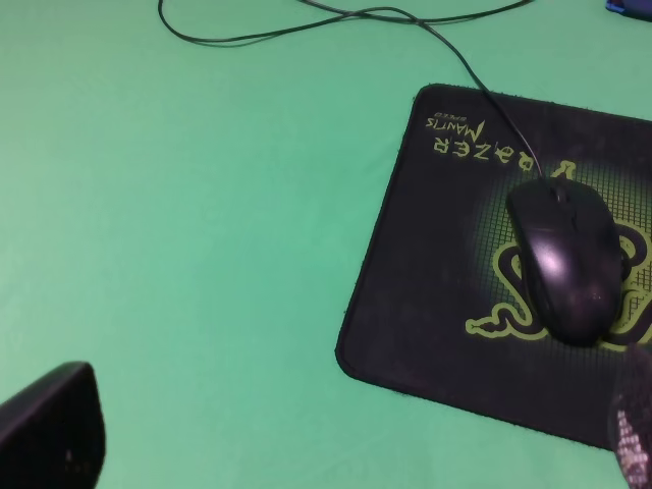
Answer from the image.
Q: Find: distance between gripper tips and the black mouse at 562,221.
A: Looks like 0.288 metres.
